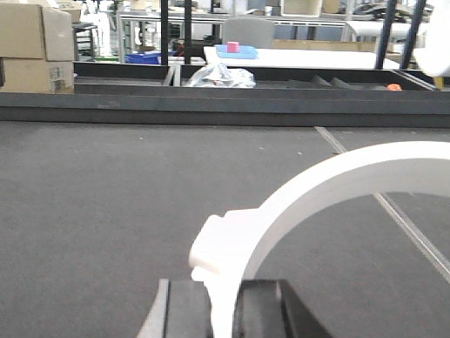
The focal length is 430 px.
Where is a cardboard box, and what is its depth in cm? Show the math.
Pixel: (24, 76)
Endpoints: (8, 92), (9, 59)
Size in pixels = sqrt((9 - 8)^2 + (92 - 59)^2) = 33 px
Physical size ≈ 8.4 cm
Distance = focal length * physical size / size in pixels = 430 * 8.4 / 33 = 109.5 cm
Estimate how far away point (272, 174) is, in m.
0.914
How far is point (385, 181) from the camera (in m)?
0.156
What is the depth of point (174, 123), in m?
1.178
